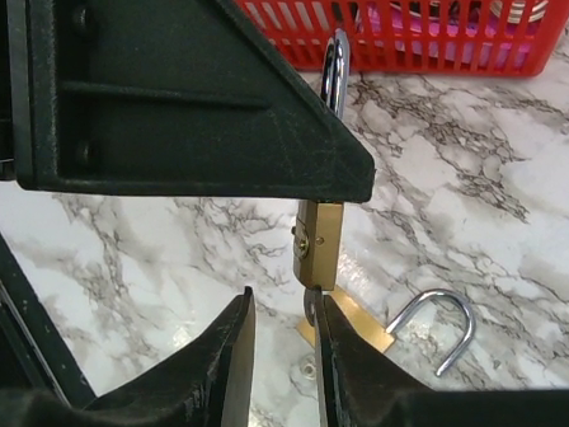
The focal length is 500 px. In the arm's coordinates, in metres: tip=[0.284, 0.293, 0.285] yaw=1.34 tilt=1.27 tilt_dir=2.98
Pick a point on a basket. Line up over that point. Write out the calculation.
Basket: pixel (480, 4)
Where the gripper would land: (378, 392)
Error right in the image ≈ 0.105 m
Error up in the image ≈ 0.258 m
Image right, in the arm's axes = (cos(yaw), sin(yaw)) = (cos(1.34), sin(1.34)) = (0.229, 0.973)
Image up, in the arm's axes = (-sin(yaw), cos(yaw)) = (-0.973, 0.229)
Move = error right × image right + error up × image up = 0.105 × (0.229, 0.973) + 0.258 × (-0.973, 0.229) = (-0.227, 0.161) m
New position = tip + move = (0.284, 0.293) + (-0.227, 0.161) = (0.057, 0.454) m
Length of the move = √((-0.227)² + 0.161²) = 0.278 m
Lined up before the move (within 0.02 m)? 0.278 ≥ 0.02, so no
